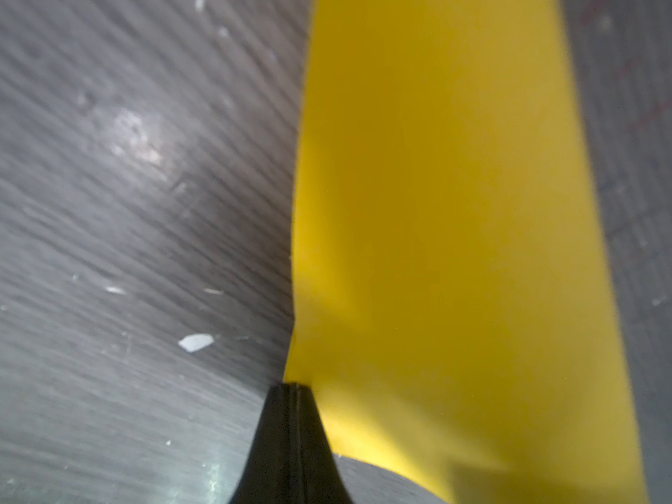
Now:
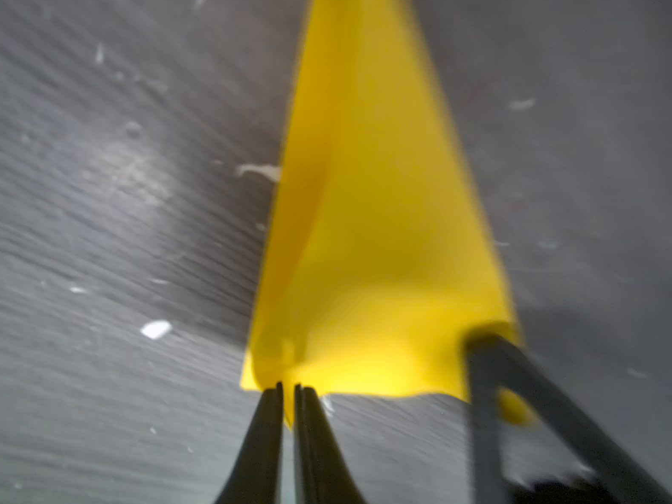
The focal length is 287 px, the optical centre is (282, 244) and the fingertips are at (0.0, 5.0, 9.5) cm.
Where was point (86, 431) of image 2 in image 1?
[95, 437]
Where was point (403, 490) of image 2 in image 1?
out of view
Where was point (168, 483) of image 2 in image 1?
[172, 494]
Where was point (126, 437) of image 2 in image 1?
[137, 446]
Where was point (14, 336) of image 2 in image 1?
[31, 332]
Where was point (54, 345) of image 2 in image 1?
[76, 346]
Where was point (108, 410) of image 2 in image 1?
[123, 419]
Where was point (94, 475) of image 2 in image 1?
[95, 479]
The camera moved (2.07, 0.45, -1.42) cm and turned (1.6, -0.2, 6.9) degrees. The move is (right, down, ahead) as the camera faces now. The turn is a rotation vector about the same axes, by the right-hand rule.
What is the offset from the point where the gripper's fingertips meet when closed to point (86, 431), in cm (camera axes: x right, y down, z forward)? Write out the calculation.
Same point in image 1: (95, 437)
Lens distortion: small
Without the rotation = (95, 437) rotated by (-1.6, 0.2, -6.9) degrees = (118, 470)
Shift in y = 470 - 431 = 39 px
Pixels from centre = 470 - 244 = 226 px
Depth = (focal length * move down - pixels from centre * move ahead) / shift = (287 * 0.45 - 226 * (-1.42)) / 39 = (129.15 - (-320.92)) / 39 = 450.07 / 39 = 11.5 cm
Right of the camera: about -7.9 cm
Down from the camera: about 7.1 cm
Offset = (right, down, depth) - fingertips = (-7.9, 7.1, 11.5) - (0.0, 5.0, 9.5) = (-7.9, 2.1, 2.0) cm
Between the fingers? no
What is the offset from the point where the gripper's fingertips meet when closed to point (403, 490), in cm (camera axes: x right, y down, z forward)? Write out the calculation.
Same point in image 1: out of view, so can't triangulate
Depth by eye: about 18.2 cm
Right of the camera: about 7.6 cm
Down from the camera: about 14.7 cm
Offset = (right, down, depth) - fingertips = (7.6, 14.7, 18.2) - (0.0, 5.0, 9.5) = (7.6, 9.7, 8.7) cm
Between the fingers? no
